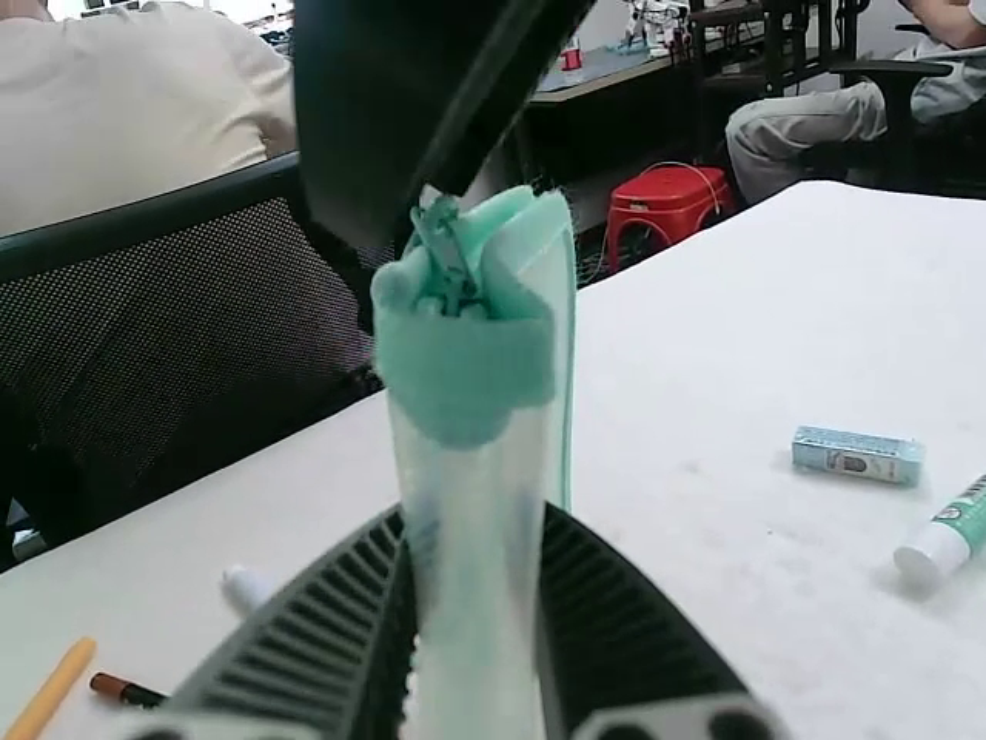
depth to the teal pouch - 0.105 m
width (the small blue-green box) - 0.020 m
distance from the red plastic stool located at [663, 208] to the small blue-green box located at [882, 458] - 1.740 m
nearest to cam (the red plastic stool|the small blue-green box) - the small blue-green box
